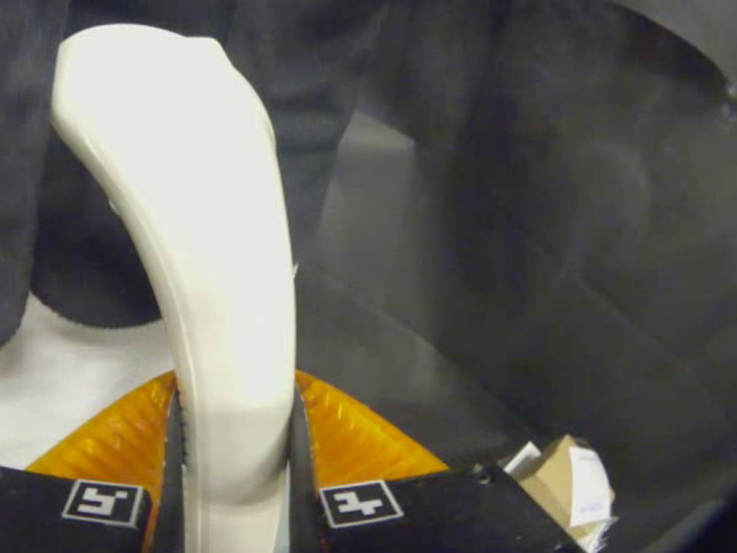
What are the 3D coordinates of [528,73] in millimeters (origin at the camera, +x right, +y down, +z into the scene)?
(253, -306, 515)

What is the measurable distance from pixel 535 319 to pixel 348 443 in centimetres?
59.0

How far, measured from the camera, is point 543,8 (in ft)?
1.434

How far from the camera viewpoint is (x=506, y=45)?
20.05 inches

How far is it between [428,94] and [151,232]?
60.8 cm

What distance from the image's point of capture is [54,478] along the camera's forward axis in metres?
0.058

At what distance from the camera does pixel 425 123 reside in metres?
0.620

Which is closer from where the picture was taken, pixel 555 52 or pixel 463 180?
pixel 555 52

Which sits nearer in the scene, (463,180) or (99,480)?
(99,480)

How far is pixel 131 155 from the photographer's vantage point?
90mm

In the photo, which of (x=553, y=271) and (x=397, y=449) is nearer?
(x=397, y=449)

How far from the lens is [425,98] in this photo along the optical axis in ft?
1.985

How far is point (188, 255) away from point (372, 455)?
75 millimetres

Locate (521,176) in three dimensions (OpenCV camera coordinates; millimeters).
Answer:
(232, -151, 579)

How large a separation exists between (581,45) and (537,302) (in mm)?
419

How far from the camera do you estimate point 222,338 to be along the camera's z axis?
4.13 inches

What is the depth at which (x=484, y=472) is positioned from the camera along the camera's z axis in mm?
83

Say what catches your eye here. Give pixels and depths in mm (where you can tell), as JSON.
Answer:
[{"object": "white garment steamer", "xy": [192, 224], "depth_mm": 98}, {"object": "small cardboard box", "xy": [566, 484]}]
